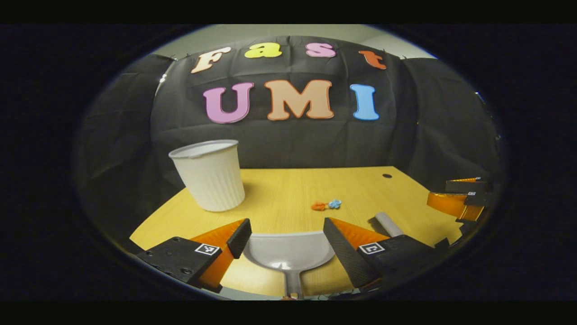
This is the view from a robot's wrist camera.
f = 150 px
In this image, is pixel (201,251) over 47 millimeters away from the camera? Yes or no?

Yes

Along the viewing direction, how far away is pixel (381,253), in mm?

55 millimeters

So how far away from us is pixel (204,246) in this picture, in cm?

6.9 centimeters

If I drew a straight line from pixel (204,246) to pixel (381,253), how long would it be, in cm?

11.0 centimeters

